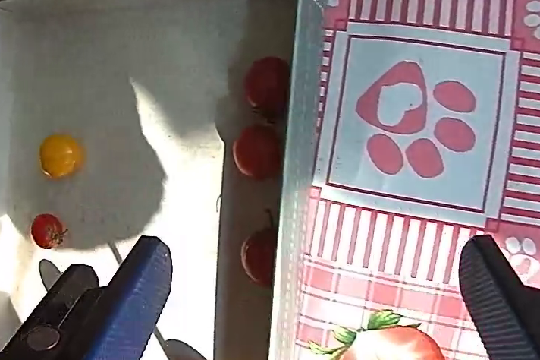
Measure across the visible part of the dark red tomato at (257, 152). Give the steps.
True span ≈ 2.2 cm
Edge pixels: (257, 124), (257, 179)
Span in pixels = 179 - 124 = 55 px
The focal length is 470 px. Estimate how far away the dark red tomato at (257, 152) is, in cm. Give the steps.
Depth = focal length · true span / span in pixels = 470 · 2.2 / 55 = 18.8 cm
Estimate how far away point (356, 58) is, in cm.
19.2
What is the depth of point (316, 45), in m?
0.18
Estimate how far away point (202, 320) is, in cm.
20.1
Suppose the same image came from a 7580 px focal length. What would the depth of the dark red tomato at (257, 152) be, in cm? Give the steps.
Depth = focal length · true span / span in pixels = 7580 · 2.2 / 55 = 303.2 cm
